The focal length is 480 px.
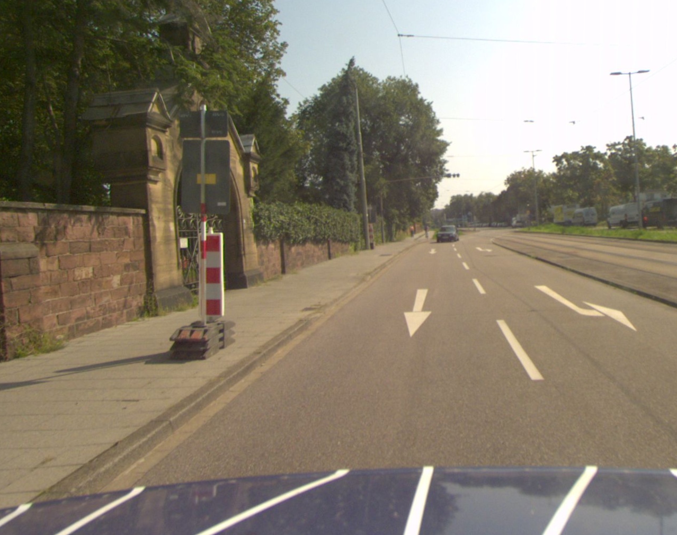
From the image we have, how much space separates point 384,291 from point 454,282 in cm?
280

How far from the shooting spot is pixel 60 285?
7.72 m

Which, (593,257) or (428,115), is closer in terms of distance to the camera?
(593,257)

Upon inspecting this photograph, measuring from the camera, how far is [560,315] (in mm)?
8279

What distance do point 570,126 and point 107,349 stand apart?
59.6 feet

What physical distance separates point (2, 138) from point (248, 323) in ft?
79.9

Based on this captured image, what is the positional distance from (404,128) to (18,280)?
49038 mm

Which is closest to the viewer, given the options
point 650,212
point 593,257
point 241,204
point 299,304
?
point 299,304

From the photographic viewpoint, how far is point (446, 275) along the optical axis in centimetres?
1598

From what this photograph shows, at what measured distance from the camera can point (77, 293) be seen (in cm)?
806

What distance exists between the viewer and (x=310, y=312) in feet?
32.6

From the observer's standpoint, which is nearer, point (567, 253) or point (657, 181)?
point (567, 253)

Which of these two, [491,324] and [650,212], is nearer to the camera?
[491,324]

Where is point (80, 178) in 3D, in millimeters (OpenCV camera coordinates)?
(-10160, -3770, 21915)

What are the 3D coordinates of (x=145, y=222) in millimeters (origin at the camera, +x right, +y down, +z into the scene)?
(-3328, -848, 9534)

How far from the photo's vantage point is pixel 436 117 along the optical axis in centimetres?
4891

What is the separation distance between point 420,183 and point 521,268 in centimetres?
3450

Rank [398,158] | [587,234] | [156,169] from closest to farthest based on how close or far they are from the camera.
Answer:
[156,169] < [587,234] < [398,158]

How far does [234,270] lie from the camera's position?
44.3ft

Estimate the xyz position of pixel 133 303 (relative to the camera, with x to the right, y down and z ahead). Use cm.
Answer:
(-337, 57, 928)

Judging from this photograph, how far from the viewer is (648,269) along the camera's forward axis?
1333cm

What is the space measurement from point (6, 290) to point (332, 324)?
437cm

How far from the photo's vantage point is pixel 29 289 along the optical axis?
7.09 meters
